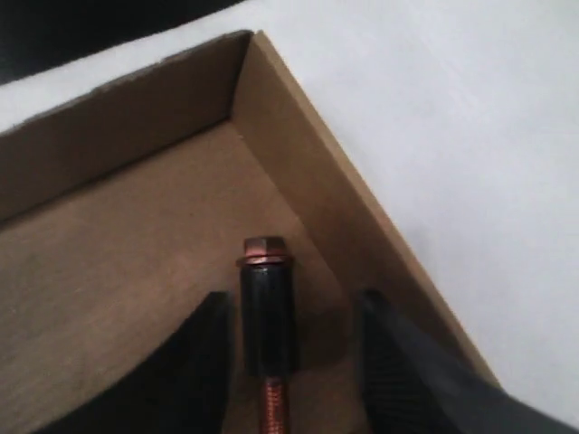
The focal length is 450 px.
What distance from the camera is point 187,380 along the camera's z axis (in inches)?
2.96

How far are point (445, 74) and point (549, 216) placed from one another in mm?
83

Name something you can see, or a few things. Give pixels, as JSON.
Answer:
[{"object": "cardboard box", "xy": [298, 118]}]

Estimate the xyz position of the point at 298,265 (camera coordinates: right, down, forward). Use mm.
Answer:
(3, 27, 177)

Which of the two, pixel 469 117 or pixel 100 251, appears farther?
pixel 469 117

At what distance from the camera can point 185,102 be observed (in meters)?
0.158

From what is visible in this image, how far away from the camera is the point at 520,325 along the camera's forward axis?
19.1 cm

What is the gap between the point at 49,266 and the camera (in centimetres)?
15.5

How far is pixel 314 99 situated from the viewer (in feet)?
0.645

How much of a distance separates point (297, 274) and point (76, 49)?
12.5cm

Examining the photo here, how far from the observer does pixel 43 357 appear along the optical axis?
0.483 feet

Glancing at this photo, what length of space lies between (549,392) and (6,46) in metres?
0.258

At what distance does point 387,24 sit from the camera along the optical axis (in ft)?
0.716

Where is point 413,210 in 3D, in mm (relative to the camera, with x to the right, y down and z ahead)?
(54, 5, 194)

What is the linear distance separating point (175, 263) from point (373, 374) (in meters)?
0.091

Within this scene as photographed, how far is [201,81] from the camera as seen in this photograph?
0.153 meters

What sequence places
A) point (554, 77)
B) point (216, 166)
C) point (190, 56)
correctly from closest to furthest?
1. point (190, 56)
2. point (216, 166)
3. point (554, 77)
